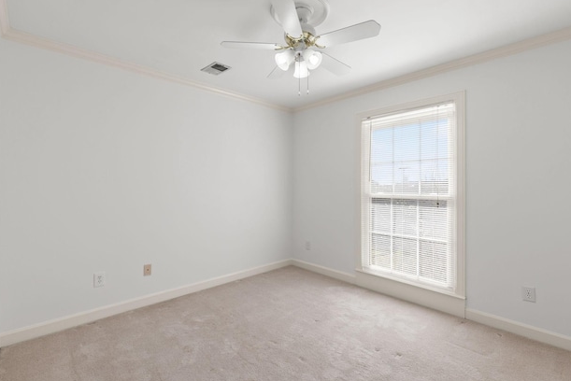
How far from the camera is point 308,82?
11.1 ft

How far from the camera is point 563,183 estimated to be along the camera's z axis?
2273 mm

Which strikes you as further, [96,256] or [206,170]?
[206,170]

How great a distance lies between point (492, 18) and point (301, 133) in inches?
103

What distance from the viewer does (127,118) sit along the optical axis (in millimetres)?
2877

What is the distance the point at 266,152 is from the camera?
418 cm

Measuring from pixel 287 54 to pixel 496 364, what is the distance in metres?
2.61

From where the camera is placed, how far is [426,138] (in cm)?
307

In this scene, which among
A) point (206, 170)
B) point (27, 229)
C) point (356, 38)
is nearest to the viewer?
point (356, 38)

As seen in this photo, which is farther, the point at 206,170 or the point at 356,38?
the point at 206,170

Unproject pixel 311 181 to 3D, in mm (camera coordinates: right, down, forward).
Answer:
(368, -127, 4207)

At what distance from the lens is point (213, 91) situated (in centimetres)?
355

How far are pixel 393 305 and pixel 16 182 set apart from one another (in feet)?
11.5

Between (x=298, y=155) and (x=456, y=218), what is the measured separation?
227 centimetres

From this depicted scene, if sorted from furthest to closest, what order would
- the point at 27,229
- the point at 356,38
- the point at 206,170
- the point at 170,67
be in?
the point at 206,170 > the point at 170,67 > the point at 27,229 > the point at 356,38

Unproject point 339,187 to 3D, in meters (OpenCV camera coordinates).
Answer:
(0.70, -0.04, 3.85)

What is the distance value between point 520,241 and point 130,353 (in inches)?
125

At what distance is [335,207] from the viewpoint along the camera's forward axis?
12.8 ft

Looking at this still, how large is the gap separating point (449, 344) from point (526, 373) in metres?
0.47

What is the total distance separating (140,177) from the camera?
9.77ft

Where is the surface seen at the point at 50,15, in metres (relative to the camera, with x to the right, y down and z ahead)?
(-1.62, -1.21, 2.06)

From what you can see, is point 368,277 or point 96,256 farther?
point 368,277

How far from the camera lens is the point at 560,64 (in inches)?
89.9
